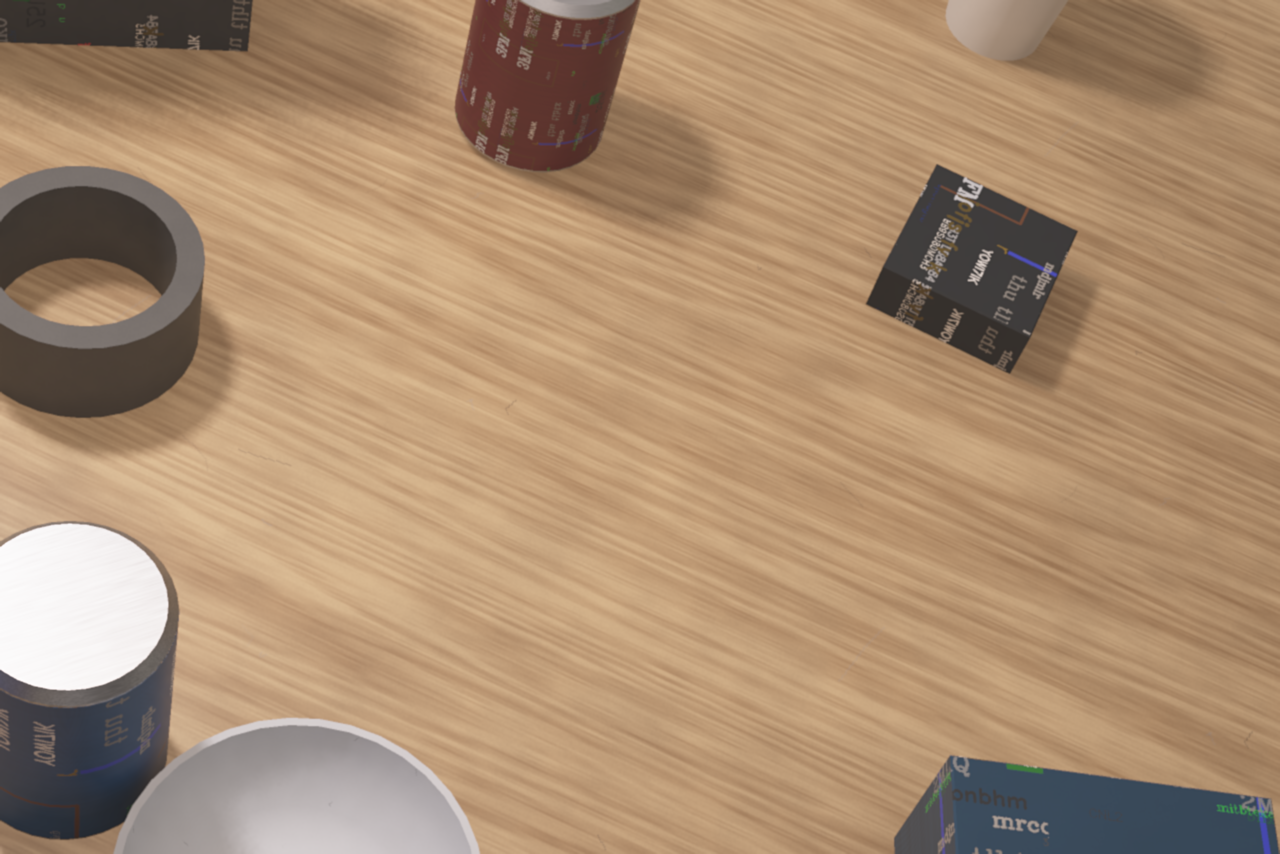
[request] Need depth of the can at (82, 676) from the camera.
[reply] 0.744 m.
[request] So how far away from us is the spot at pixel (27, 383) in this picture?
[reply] 0.921 m.
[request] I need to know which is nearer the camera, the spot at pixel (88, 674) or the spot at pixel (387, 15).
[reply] The spot at pixel (88, 674).
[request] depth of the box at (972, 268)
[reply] 1.055 m.
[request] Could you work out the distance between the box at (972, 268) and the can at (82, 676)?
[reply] 0.490 m.
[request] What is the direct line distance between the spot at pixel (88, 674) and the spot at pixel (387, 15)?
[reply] 0.474 m.
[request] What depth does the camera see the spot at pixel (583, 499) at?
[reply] 0.966 m.
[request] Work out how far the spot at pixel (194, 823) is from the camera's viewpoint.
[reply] 0.825 m.
